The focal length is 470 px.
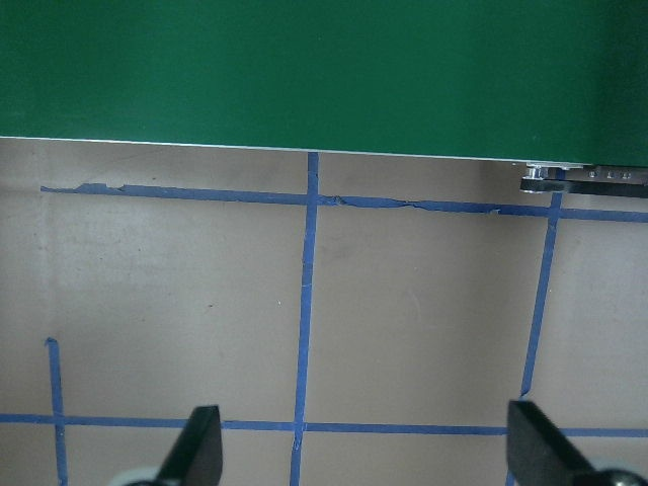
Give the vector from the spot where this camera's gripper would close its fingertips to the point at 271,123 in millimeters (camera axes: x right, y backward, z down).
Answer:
(-53, -200, -151)

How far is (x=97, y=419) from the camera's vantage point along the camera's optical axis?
49.4 cm

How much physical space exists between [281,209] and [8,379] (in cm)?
33.2

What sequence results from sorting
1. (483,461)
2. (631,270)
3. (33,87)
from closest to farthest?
(33,87), (631,270), (483,461)

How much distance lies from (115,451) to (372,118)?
1.428 ft

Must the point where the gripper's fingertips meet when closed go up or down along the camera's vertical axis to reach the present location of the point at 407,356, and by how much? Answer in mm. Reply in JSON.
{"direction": "down", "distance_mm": 60}

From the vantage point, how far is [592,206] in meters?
0.465

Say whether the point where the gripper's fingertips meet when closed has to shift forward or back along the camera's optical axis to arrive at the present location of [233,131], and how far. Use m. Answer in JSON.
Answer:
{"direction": "forward", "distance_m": 0.199}

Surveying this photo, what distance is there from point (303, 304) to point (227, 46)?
0.813 ft

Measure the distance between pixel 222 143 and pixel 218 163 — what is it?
0.261 ft

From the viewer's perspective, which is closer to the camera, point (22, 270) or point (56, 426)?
point (22, 270)

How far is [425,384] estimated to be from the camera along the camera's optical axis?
50.1 centimetres

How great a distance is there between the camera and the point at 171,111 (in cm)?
35.5

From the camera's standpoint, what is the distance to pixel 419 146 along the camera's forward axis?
36.8cm

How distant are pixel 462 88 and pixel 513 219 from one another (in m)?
0.161

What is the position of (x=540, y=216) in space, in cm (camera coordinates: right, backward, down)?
(21.2, -46.4, -2.8)

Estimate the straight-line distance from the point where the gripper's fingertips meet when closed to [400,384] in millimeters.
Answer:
358

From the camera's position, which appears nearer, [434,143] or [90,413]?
[434,143]

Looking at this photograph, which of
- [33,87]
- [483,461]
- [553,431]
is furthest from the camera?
[483,461]

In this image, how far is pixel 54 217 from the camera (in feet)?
1.451

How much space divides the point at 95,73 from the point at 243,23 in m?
0.116

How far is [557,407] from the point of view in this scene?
516mm

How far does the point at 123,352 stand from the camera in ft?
1.566

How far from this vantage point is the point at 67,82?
0.348 meters

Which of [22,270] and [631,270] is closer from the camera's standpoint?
[22,270]

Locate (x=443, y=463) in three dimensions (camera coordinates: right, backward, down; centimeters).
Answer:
(13.3, -52.5, 24.5)

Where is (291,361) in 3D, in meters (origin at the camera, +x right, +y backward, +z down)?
(-0.035, -0.488, 0.122)
